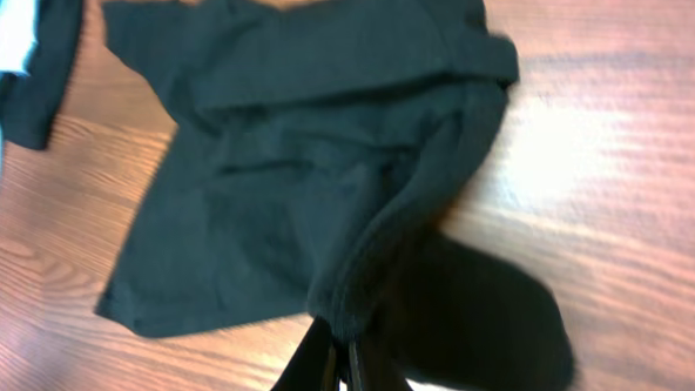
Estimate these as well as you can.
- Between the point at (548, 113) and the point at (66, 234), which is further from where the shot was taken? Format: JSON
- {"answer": "point at (66, 234)"}
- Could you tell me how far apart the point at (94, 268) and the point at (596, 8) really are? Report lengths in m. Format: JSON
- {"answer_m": 0.505}
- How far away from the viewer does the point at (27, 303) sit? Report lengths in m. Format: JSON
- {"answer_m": 0.435}
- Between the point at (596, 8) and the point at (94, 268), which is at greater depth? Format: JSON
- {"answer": "point at (94, 268)"}
